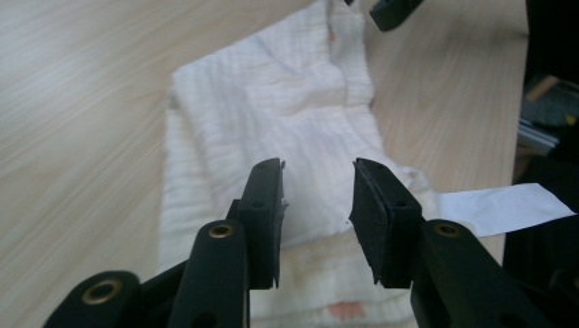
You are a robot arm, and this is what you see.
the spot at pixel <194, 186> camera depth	7 in
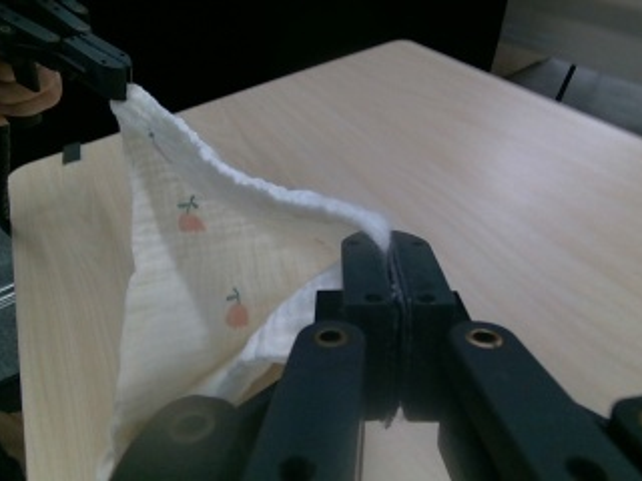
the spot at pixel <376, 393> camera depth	3 in
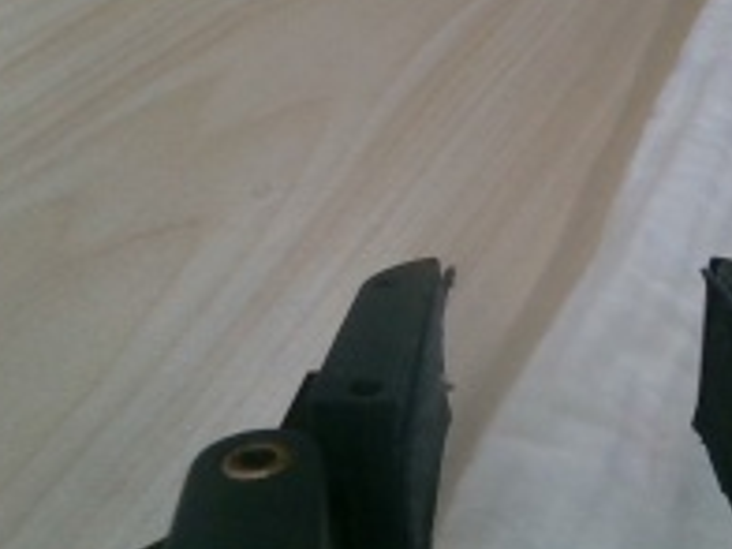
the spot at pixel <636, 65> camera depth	8 in
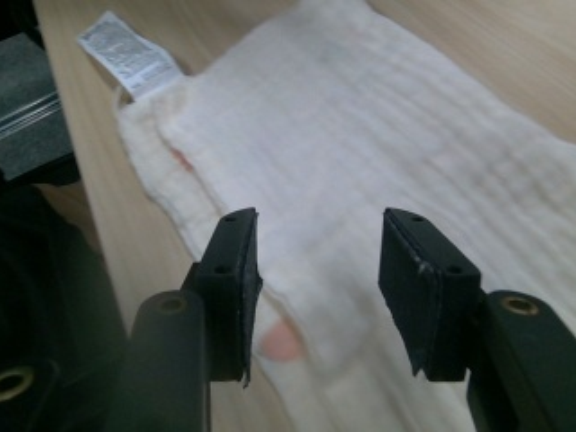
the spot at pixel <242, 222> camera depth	4 in
